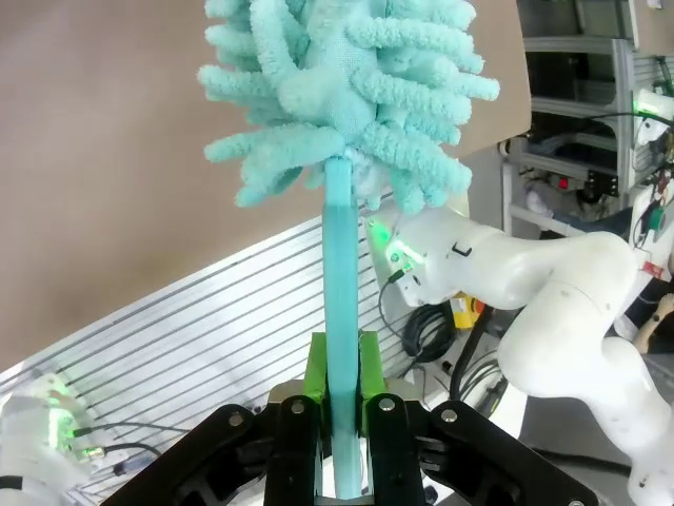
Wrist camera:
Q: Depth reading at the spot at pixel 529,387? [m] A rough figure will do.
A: 0.42 m
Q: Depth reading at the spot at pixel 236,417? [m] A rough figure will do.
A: 0.10 m
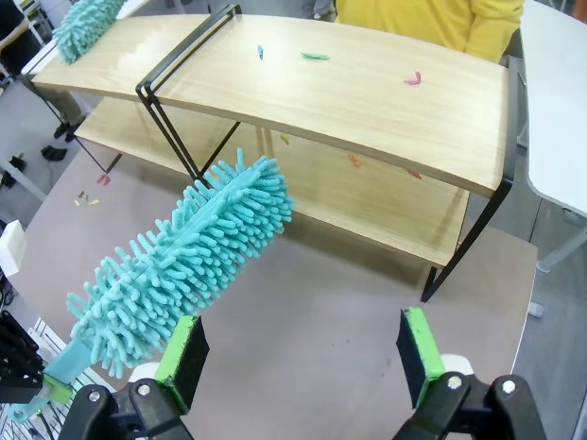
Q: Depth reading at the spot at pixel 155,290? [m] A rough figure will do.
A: 0.29 m
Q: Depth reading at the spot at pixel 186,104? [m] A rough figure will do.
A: 0.37 m
